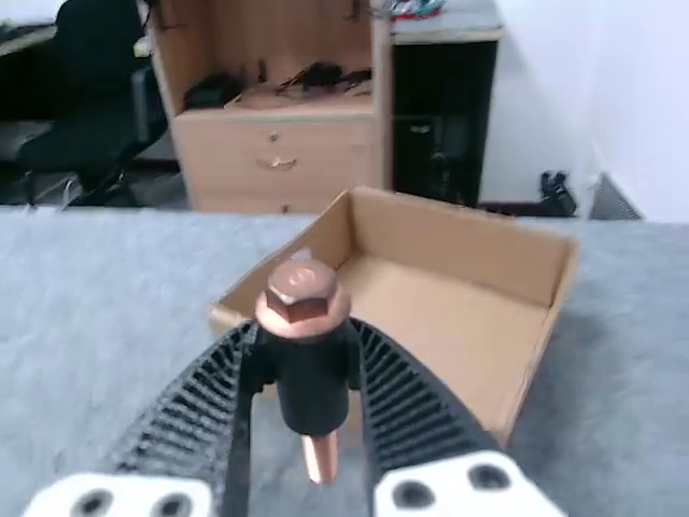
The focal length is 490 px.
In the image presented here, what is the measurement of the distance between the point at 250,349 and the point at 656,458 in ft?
0.881

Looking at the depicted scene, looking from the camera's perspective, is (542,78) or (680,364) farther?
(542,78)

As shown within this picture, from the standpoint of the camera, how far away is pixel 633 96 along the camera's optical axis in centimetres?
104.1

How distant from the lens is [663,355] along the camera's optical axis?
1.064ft

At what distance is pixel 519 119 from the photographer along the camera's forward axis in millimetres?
1443

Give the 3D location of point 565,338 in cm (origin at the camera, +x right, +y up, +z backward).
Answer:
(16.1, -6.1, -34.5)

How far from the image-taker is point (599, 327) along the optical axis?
1.149 ft

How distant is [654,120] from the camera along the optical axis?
3.110ft

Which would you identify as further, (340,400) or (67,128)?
(67,128)

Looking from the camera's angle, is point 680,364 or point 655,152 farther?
point 655,152

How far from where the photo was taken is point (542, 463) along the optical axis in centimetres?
27.7

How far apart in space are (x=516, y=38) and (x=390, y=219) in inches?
46.40

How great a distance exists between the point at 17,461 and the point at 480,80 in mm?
1366

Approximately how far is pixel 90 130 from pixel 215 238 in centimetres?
123.2

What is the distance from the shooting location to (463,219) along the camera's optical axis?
1.259 feet

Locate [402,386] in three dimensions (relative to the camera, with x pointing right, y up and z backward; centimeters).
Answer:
(1.4, -2.8, -10.3)

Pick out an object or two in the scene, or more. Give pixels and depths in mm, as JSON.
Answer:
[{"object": "wooden cabinet", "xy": [273, 150], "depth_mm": 1231}, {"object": "black sleeve", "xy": [313, 382], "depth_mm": 123}, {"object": "bolt", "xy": [304, 292], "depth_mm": 113}]

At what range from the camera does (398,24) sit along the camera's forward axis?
1.333m
